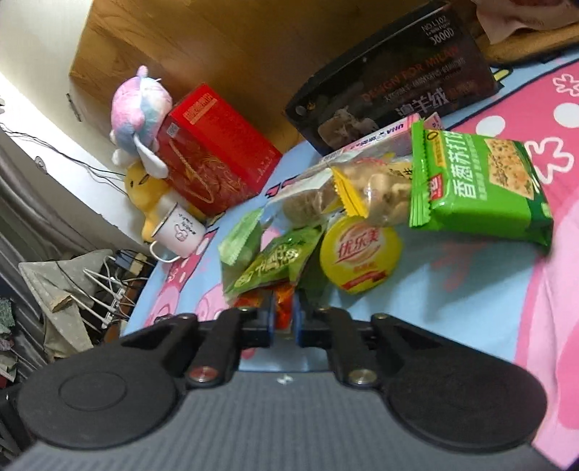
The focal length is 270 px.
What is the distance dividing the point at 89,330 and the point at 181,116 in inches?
32.34

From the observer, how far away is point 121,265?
75.5 centimetres

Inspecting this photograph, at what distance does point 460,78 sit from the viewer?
148mm

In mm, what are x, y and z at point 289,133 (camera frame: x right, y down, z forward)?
(14, -181, 470)

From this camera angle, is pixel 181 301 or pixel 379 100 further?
pixel 181 301

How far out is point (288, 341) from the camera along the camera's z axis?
0.520 ft

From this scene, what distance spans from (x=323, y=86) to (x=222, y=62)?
0.946ft

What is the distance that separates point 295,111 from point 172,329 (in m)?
0.218

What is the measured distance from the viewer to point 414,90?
0.174 metres

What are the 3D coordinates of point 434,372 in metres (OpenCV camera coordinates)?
(0.036, 0.033, 0.050)

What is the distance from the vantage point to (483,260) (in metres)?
0.094

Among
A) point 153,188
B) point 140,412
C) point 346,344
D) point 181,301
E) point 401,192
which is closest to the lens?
point 140,412

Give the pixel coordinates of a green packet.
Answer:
(270, 266)

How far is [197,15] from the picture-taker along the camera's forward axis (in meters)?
0.324

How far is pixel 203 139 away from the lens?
1.253ft

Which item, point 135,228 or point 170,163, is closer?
point 170,163

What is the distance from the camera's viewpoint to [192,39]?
1.199 feet

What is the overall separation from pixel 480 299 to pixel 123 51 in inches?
26.58
